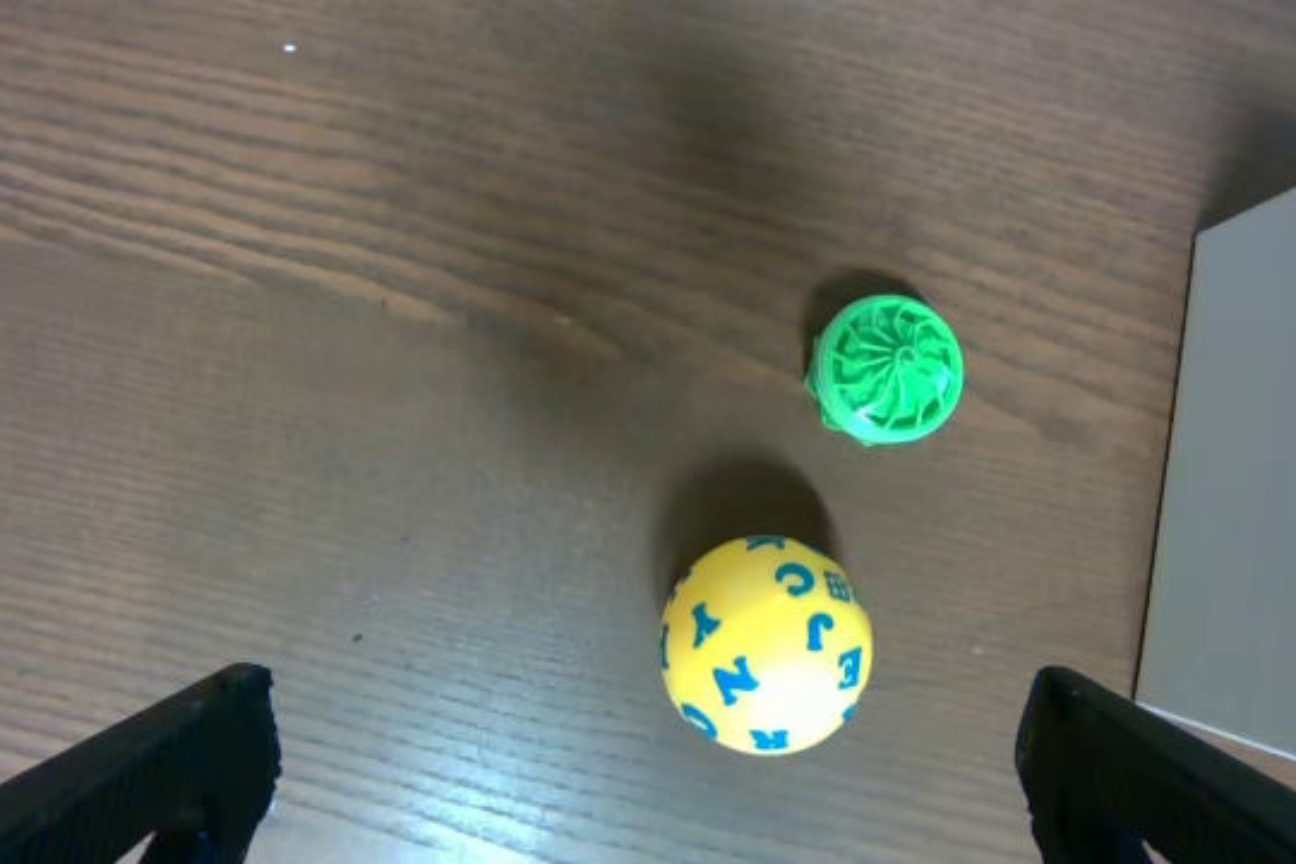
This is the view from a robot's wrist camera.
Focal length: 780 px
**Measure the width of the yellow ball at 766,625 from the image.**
6.1 cm

